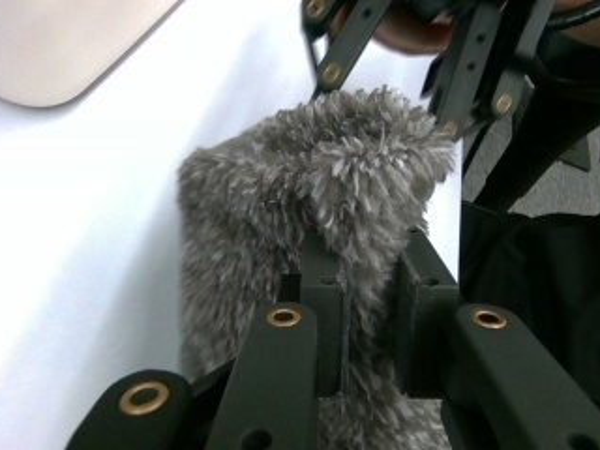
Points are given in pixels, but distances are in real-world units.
<question>Length of the straight line joining the point at (47, 229) and the point at (332, 30)? Use a full sentence.</question>
<answer>The segment joining the point at (47, 229) and the point at (332, 30) has a length of 19.6 centimeters.</answer>
<question>depth of the point at (332, 30)
Use a full sentence.</question>
<answer>The point at (332, 30) sits 15.8 centimeters from the camera.</answer>
<question>Distance from camera to the point at (137, 164): does it exceed 10 centimeters? Answer yes or no.</question>
<answer>Yes</answer>
<question>Say which is more distant from the camera: the point at (55, 287) or the point at (584, 197). Use a full sentence.</question>
<answer>Of the point at (55, 287) and the point at (584, 197), the one with the larger depth is the point at (584, 197).</answer>
<question>What's the range from the camera to the point at (47, 229)? Use a full sentence.</question>
<answer>Along the camera's viewing axis, the point at (47, 229) is 24.3 centimeters out.</answer>
<question>The point at (55, 287) to the point at (137, 164), how far? Use a full sentence.</question>
<answer>Between the point at (55, 287) and the point at (137, 164), the distance is 9.0 centimeters.</answer>
<question>Where along the depth axis is the point at (92, 310), counting from the camera? Use a full sentence.</question>
<answer>The z-distance from the camera to the point at (92, 310) is 22.8 centimeters.</answer>
<question>Estimate the real-world distance between the point at (584, 197) and the point at (92, 310). Use a full sentence.</question>
<answer>A string stretched from the point at (584, 197) to the point at (92, 310) would measure 142.7 centimeters.</answer>
